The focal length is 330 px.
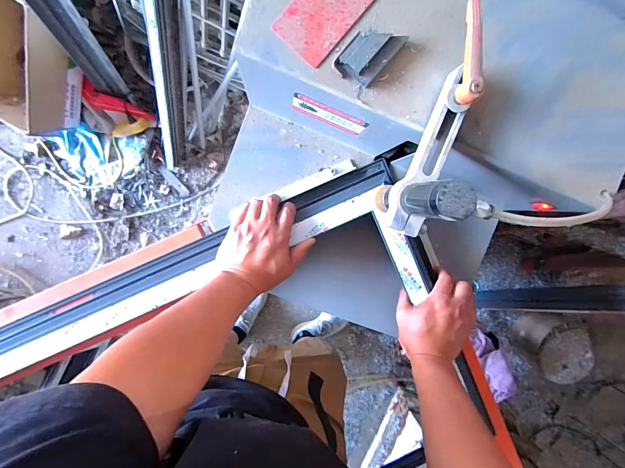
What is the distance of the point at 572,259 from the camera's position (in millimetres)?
1546

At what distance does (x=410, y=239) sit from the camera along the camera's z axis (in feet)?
1.798

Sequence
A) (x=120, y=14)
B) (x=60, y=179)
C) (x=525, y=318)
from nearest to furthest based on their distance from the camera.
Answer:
(x=120, y=14), (x=60, y=179), (x=525, y=318)

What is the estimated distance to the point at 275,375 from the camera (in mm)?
624

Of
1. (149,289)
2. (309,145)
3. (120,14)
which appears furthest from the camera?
(120,14)

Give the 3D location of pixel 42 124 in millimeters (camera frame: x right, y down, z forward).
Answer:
(-871, -352, 1074)

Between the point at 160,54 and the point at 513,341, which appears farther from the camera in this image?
the point at 513,341

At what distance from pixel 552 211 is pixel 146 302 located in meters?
0.628

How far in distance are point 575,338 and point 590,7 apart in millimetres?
1197

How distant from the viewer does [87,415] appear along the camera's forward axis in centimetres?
21.4

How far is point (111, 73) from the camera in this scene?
1.069 metres

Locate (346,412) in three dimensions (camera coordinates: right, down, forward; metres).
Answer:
(0.147, 0.782, 1.463)

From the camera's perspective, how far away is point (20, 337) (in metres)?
0.528

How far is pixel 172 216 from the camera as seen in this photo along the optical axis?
132.3cm

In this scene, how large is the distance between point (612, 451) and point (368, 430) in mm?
1268

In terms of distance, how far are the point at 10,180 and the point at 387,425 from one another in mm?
1754

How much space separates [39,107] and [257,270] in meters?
1.056

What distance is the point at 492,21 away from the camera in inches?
15.34

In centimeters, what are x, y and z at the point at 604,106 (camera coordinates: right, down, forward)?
(35.9, -15.7, 41.0)

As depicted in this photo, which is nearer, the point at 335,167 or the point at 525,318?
the point at 335,167

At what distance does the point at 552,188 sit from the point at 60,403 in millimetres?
544

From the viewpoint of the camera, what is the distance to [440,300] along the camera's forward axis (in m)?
0.533
